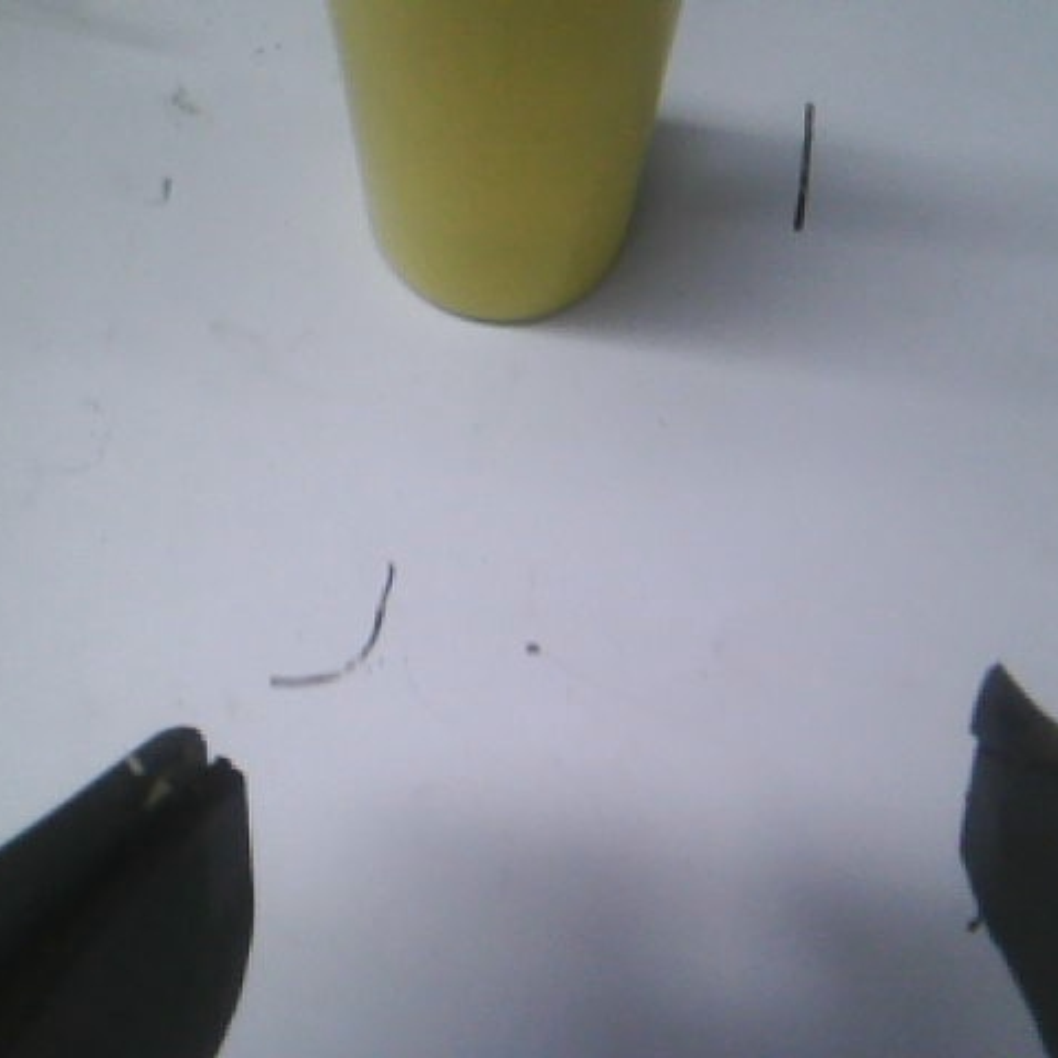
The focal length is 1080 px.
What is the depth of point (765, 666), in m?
0.243
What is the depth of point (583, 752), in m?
0.234
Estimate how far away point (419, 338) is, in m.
0.258
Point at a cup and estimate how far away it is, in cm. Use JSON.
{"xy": [503, 115], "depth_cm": 18.6}
